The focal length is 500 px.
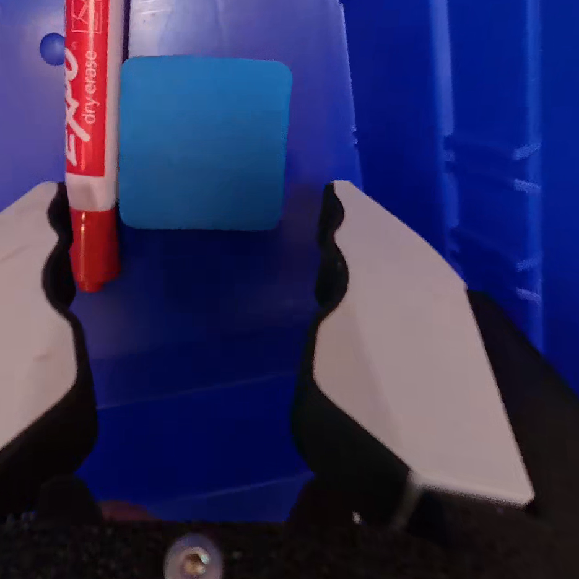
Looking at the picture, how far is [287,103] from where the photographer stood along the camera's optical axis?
141mm

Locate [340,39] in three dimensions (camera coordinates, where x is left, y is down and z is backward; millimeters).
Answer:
(-15, -81, -156)

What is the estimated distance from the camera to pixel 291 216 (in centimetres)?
17.6

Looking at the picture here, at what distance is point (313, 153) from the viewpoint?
6.66 inches

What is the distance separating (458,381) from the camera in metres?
0.081

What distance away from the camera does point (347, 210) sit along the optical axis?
0.372 feet

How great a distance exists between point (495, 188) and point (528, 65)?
2.7cm

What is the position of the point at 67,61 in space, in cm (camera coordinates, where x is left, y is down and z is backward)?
(6.4, -6.6, -12.7)

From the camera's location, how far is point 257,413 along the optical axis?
0.185 meters

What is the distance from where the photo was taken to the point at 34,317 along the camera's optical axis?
78mm

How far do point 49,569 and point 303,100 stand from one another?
14.7cm

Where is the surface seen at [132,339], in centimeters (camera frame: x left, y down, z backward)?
(6.0, 1.7, -18.2)

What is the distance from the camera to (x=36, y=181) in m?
0.152

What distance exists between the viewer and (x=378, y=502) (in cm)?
7.4
